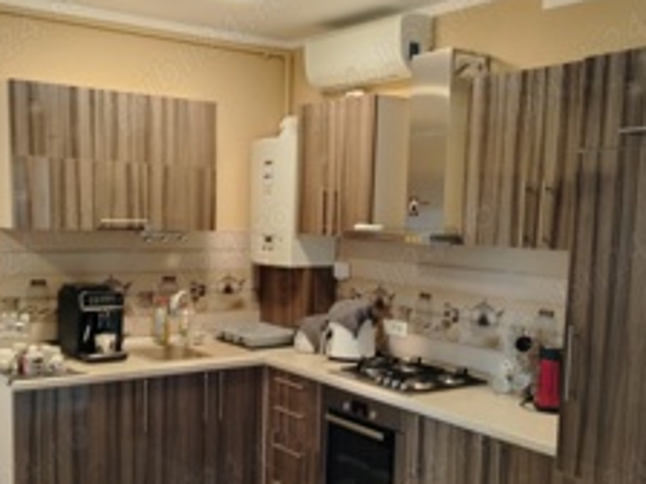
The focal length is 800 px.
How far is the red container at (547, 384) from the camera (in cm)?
326.7
